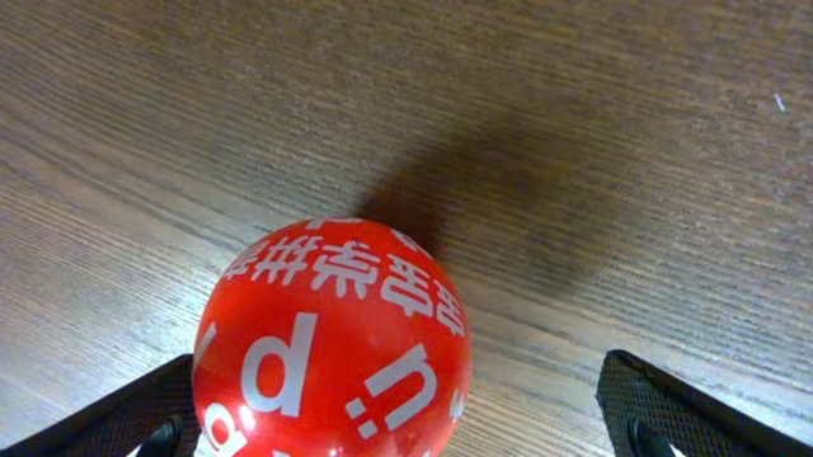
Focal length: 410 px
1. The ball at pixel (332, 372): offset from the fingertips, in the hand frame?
left 1.2 centimetres / up 1.8 centimetres / back 1.7 centimetres
